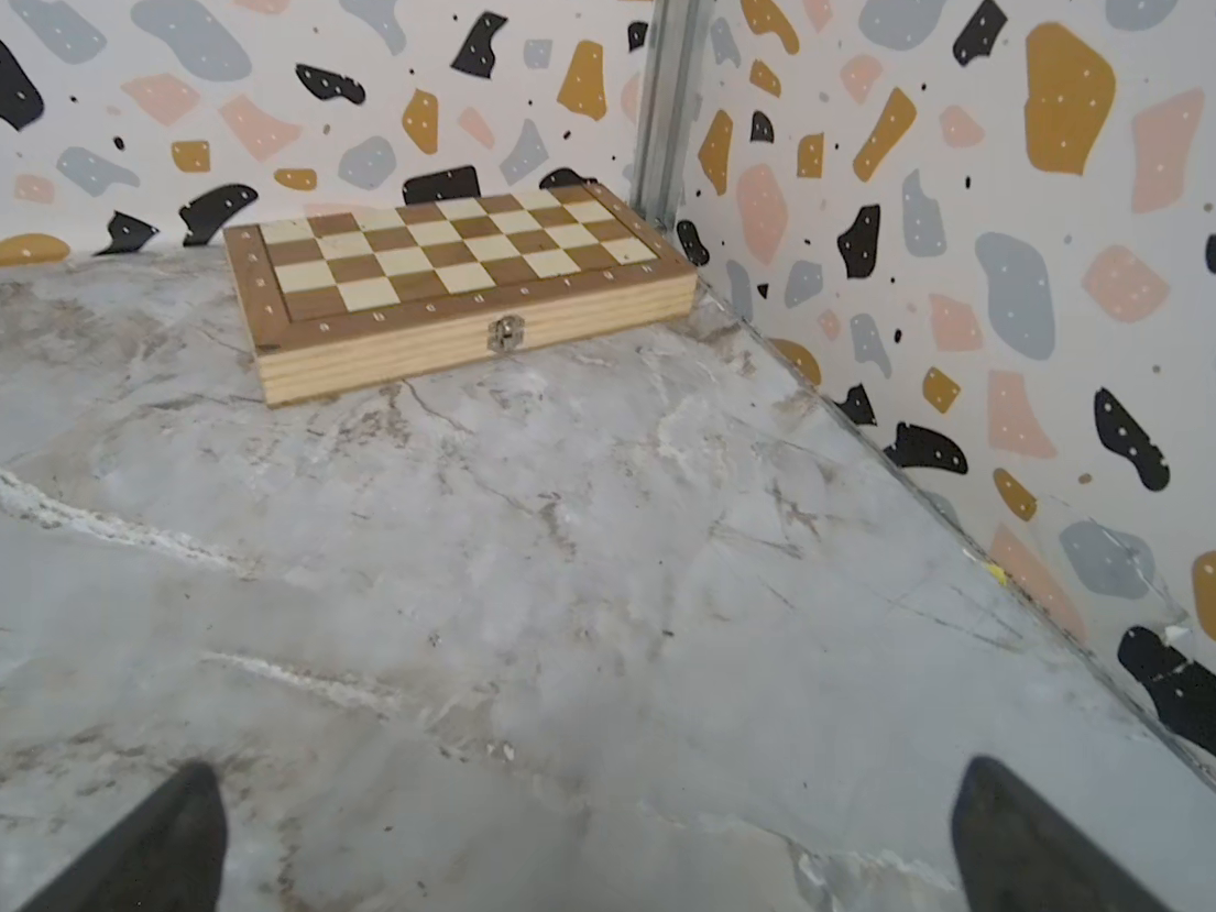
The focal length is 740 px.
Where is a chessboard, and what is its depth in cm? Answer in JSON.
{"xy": [376, 292], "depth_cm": 37.2}
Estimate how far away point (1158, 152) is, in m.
0.293
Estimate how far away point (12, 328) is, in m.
0.368
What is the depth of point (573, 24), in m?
0.517
